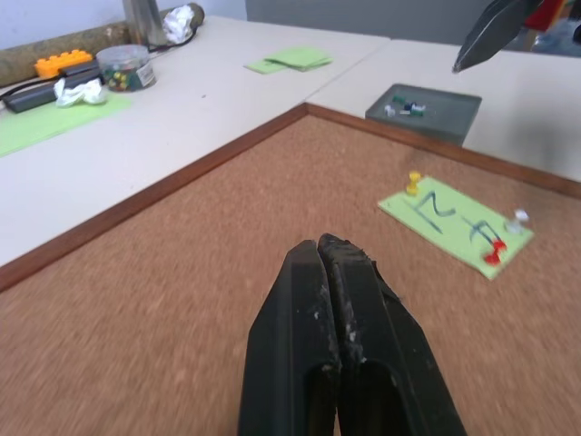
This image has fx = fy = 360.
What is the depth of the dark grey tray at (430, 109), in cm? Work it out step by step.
Physical size ≈ 9.3 cm
Endpoints: (382, 95), (471, 121)
Size in the image = sqrt((471 - 382)^2 + (121 - 95)^2) = 93 px
Depth = focal length * physical size / size in the image = 360 * 9.3 / 93 = 36.0 cm
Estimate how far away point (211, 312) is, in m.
0.17
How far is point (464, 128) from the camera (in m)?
0.32
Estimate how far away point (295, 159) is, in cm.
27.9
